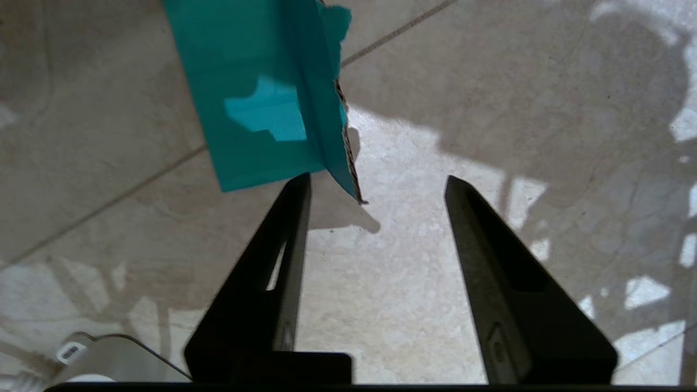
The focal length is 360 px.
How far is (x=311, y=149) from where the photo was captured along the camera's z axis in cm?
20.9

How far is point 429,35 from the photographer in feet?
0.665

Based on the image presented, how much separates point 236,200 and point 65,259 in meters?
0.106

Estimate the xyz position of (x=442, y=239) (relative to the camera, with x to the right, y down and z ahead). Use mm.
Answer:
(65, 26, 243)

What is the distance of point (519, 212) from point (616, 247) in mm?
93

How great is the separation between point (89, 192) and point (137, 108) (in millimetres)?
56

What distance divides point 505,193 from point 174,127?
8.32 inches

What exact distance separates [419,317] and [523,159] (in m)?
0.132

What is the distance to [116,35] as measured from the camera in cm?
17.9

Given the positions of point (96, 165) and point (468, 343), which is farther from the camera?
point (468, 343)

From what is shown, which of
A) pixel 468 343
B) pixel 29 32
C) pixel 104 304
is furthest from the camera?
pixel 468 343

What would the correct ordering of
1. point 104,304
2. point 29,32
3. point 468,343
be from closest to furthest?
point 29,32 → point 104,304 → point 468,343

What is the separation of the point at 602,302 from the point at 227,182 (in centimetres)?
30.1

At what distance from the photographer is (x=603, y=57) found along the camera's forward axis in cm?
22.2

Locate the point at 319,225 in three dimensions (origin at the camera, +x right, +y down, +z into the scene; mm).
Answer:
(-19, 15, 226)

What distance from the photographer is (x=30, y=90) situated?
180 millimetres

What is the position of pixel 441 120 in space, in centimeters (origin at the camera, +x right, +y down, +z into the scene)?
(5.7, -5.0, 21.8)

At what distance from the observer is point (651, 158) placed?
0.249 metres

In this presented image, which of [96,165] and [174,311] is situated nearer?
[96,165]

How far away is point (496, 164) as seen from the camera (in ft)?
0.763

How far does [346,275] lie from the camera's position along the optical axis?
240 mm

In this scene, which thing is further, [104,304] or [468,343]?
[468,343]

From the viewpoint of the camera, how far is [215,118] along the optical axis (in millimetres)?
196
